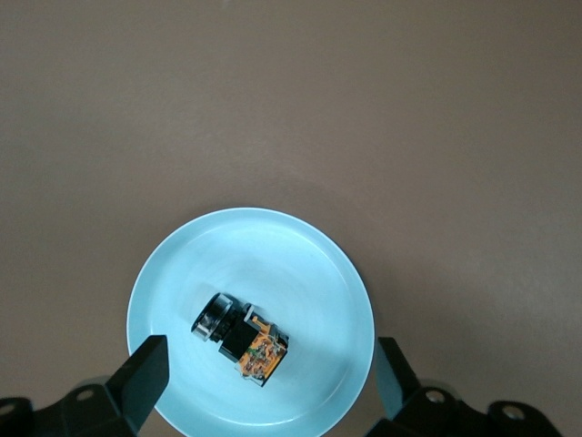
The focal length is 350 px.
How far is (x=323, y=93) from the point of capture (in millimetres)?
275

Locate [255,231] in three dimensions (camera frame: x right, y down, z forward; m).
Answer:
(-0.030, 0.007, 0.274)

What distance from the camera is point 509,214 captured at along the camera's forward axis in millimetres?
266

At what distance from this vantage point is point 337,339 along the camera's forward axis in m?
0.270

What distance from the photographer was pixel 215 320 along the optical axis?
25.1cm

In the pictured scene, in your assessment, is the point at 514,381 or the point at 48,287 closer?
the point at 514,381

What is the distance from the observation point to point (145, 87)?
285 mm

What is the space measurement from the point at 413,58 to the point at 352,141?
0.257 feet

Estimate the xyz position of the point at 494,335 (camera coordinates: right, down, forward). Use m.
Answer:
(0.154, 0.086, 0.268)

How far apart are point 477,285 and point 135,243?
27.3 cm

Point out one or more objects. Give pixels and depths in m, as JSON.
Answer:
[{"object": "orange switch", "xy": [241, 337], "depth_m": 0.249}]

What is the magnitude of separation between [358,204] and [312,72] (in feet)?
0.359

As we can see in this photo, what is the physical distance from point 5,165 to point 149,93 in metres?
0.139

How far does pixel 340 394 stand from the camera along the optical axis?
0.864 ft

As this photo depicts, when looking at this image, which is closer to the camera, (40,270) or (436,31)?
(436,31)

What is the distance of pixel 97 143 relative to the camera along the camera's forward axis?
0.946 feet

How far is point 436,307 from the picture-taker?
10.66 inches
